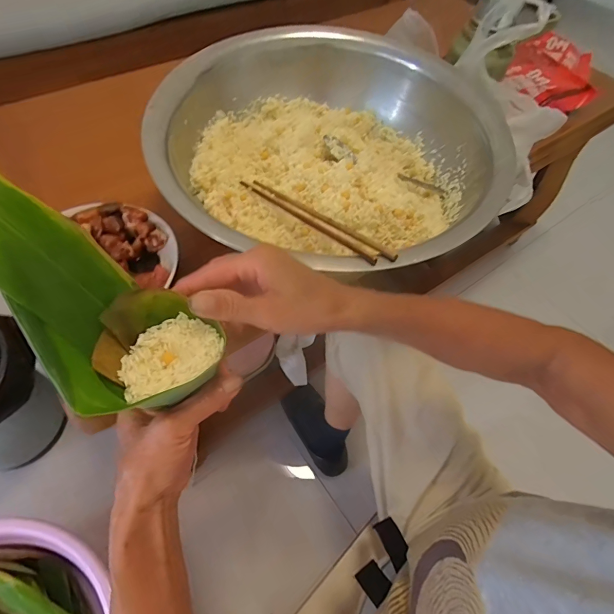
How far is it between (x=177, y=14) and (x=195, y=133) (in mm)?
987

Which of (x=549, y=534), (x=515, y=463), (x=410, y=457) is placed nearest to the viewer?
(x=549, y=534)

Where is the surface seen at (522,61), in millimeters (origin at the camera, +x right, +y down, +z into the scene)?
(414, -471, 715)

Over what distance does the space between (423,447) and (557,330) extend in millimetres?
217

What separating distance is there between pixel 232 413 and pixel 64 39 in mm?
1251

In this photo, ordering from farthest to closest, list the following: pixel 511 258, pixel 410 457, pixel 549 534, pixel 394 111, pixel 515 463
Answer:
pixel 511 258 → pixel 515 463 → pixel 394 111 → pixel 410 457 → pixel 549 534

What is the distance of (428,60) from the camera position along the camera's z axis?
50.6 cm

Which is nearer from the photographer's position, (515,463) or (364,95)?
(364,95)

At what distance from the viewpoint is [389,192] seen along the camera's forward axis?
45.0 cm

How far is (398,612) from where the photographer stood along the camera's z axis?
288 mm

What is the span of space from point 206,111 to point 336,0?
977 millimetres

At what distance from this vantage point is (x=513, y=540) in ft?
0.767

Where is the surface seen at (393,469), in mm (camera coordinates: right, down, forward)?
(107, 203, 464)

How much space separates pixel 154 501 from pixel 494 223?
3.768 feet

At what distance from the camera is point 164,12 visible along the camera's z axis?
3.794 feet

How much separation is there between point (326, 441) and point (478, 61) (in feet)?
2.157

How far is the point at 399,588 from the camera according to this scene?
1.001 ft

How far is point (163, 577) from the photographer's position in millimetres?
242

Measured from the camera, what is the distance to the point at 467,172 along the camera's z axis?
479 millimetres

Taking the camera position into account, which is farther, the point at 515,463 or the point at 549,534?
the point at 515,463

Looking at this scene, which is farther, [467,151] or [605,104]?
[605,104]

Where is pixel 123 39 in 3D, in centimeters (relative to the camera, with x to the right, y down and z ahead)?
(-57.5, -83.9, 116.9)

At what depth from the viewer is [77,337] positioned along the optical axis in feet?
0.743
